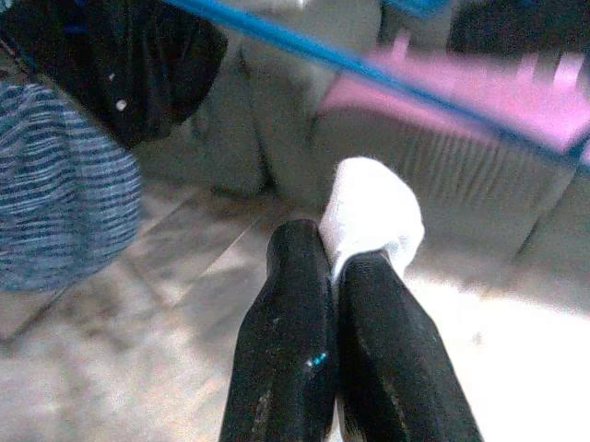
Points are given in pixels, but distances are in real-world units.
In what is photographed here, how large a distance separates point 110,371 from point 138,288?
0.742 feet

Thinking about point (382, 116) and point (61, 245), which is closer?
point (61, 245)

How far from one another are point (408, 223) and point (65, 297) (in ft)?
3.782

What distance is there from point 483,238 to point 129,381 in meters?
0.921

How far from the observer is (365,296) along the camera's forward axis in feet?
0.213

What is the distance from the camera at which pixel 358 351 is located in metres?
0.061

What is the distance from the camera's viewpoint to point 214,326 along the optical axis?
0.925m

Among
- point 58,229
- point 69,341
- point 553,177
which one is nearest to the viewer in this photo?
point 58,229

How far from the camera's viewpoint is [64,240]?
594 mm

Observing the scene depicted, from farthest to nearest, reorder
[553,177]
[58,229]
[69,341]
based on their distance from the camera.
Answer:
[69,341] → [553,177] → [58,229]

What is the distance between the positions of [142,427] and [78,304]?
1.295 feet

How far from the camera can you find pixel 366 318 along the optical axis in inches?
2.45

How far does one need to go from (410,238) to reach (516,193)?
2.714 ft

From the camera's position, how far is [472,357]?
2.789 ft

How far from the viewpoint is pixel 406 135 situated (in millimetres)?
799

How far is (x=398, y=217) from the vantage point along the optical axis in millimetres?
85

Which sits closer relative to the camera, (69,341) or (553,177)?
(553,177)

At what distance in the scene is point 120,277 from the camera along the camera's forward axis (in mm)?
1049

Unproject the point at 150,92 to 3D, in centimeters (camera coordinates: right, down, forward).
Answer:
(-28.0, -24.5, 70.8)

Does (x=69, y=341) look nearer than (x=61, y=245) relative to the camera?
No

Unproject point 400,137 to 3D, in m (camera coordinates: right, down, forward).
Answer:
(0.223, -0.181, 0.808)

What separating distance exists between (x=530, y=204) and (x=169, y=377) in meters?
0.890

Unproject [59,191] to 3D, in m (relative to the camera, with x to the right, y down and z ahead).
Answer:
(-0.354, -0.044, 0.552)
